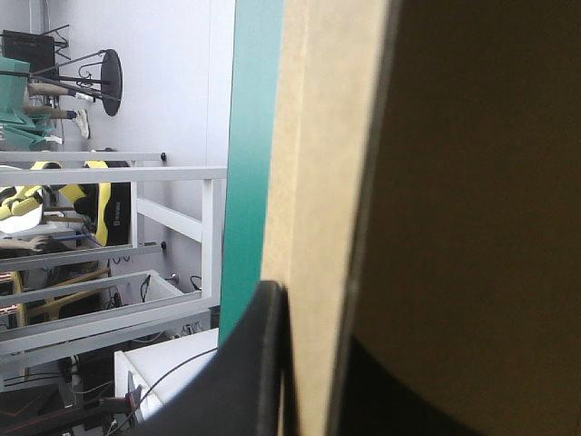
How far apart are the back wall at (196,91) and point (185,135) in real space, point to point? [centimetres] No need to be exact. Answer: About 31 centimetres apart.
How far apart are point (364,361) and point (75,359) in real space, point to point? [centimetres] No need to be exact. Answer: About 262 centimetres apart.
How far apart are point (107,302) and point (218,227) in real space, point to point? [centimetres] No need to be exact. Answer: About 196 centimetres apart.
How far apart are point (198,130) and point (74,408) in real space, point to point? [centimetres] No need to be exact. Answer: About 163 centimetres apart.
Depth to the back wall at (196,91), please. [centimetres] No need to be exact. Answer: I'd say 271 centimetres.
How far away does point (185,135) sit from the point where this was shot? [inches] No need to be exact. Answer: Roughly 112 inches.
